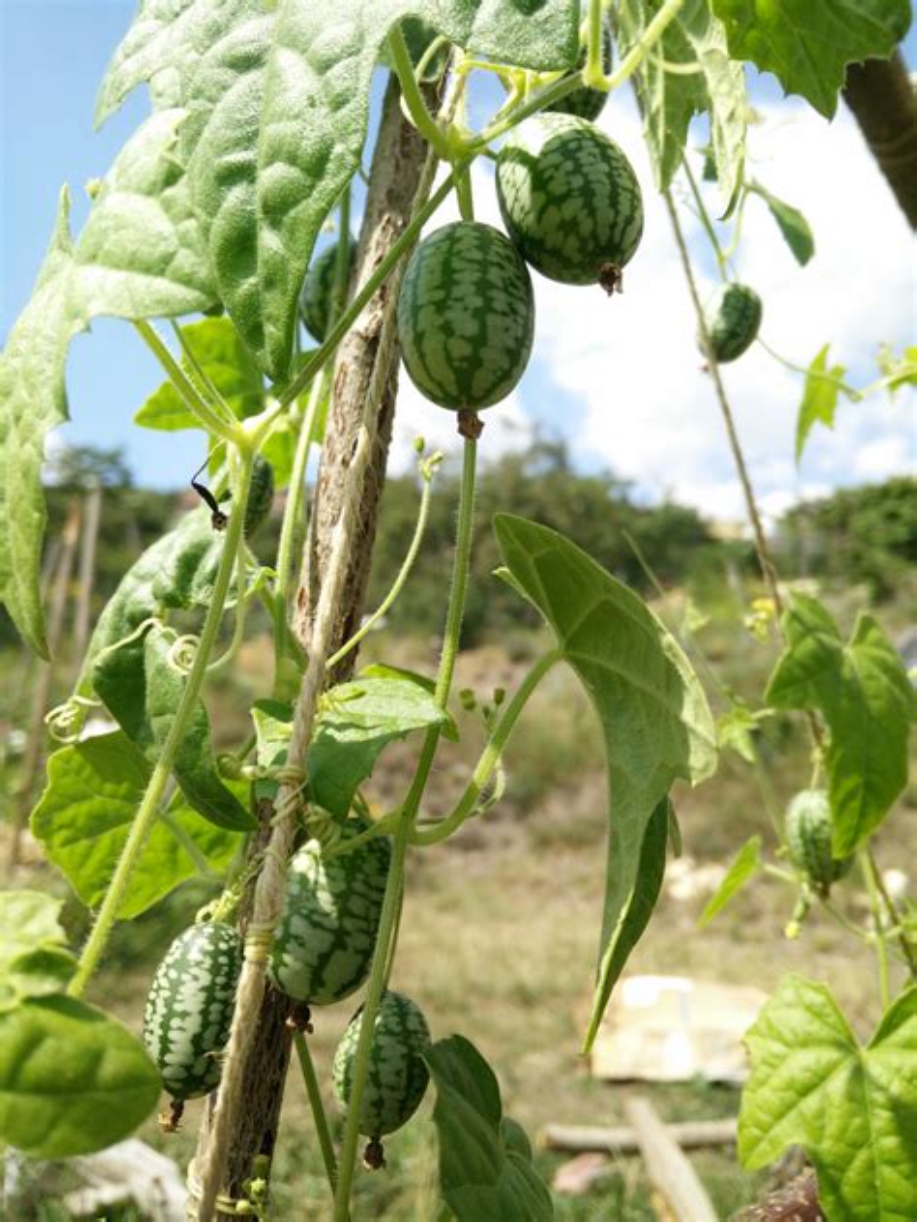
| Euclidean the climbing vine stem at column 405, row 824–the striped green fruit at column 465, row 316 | 3.2 inches. |
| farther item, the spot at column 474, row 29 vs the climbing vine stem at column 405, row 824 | The climbing vine stem at column 405, row 824. |
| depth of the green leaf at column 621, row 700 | 11.6 inches. |
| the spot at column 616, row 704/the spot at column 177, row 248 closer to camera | The spot at column 177, row 248. |
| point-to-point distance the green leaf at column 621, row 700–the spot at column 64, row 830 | 5.0 inches. |
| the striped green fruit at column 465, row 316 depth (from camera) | 10.7 inches. |
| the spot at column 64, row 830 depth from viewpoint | 14.2 inches. |
